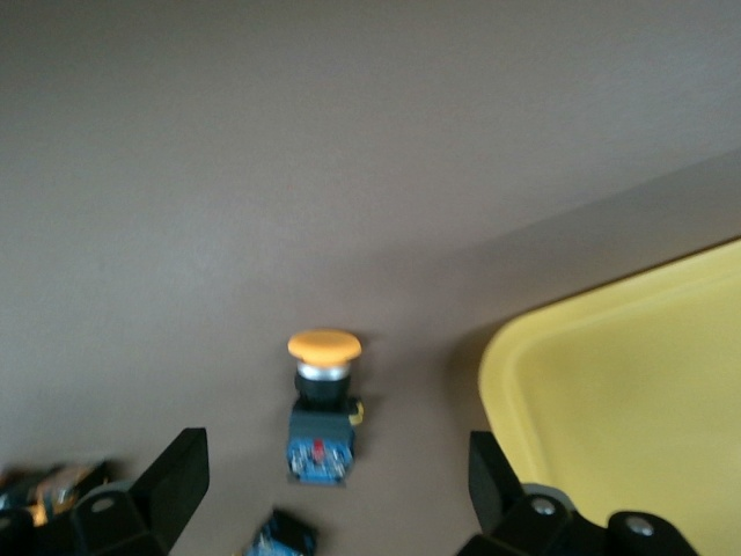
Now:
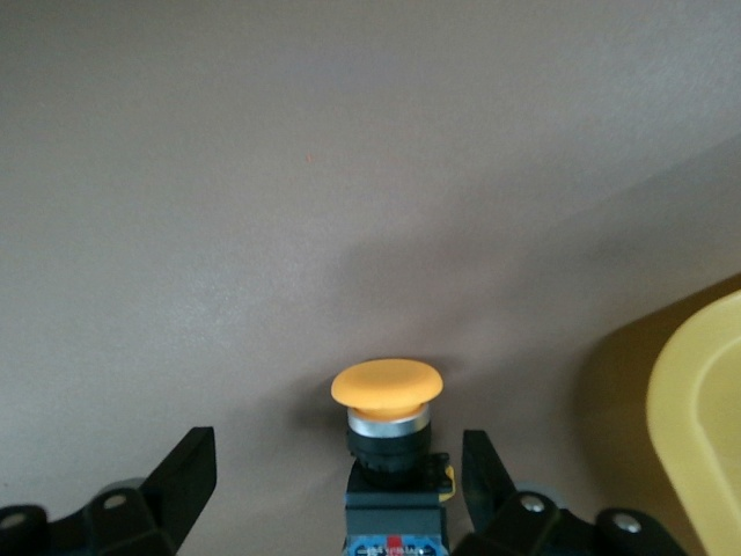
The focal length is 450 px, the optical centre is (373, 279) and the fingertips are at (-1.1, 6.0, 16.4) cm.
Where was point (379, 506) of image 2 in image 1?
[311, 420]
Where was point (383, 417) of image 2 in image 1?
[321, 367]
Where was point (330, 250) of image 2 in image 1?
[297, 252]
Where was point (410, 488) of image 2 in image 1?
[331, 410]
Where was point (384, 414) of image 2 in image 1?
[321, 365]
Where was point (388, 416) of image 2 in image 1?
[324, 367]
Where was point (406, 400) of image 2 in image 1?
[337, 357]
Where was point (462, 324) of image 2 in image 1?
[378, 312]
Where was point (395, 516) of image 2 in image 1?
[320, 427]
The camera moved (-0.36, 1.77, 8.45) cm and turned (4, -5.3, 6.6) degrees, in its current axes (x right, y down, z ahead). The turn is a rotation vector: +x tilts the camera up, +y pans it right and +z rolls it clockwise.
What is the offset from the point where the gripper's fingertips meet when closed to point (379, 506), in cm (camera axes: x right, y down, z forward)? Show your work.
Match in image 1: (311, 420)
Lens distortion: small
With the camera's turn undone = (311, 420) rotated by (-4, 5.3, -6.6) degrees = (371, 458)
Disparity in y = 458 - 506 = -48 px
Pixels from centre = 458 - 279 = 179 px
Depth = (focal length × move down - pixels from centre × move ahead) / disparity = (450 × 1.77 - 179 × 8.45) / (-48) = (796.5 - 1512.55) / (-48) = -716.05 / (-48) = 14.9 cm
Right of the camera = (x - centre x) × depth / focal length = (379 - 373) × 14.9 / 450 = 0.2 cm
Down from the camera = (y - centre y) × depth / focal length = (506 - 279) × 14.9 / 450 = 7.5 cm
From the fingertips = (right, down, depth) - fingertips = (0.2, 7.5, 14.9) - (-1.1, 6.0, 16.4) = (1.3, 1.5, -1.5) cm
Between the fingers? maybe
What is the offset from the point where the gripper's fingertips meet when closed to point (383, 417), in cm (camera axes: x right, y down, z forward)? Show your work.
Match in image 1: (321, 367)
Lens distortion: small, but the point shifts too little to triangulate reliably
Depth ≈ 14.7 cm
Right of the camera = (x - centre x) × depth / focal length = (383 - 373) × 14.7 / 450 = 0.3 cm
Down from the camera = (y - centre y) × depth / focal length = (417 - 279) × 14.7 / 450 = 4.5 cm
From the fingertips = (right, down, depth) - fingertips = (0.3, 4.5, 14.7) - (-1.1, 6.0, 16.4) = (1.4, -1.5, -1.7) cm
Between the fingers? maybe
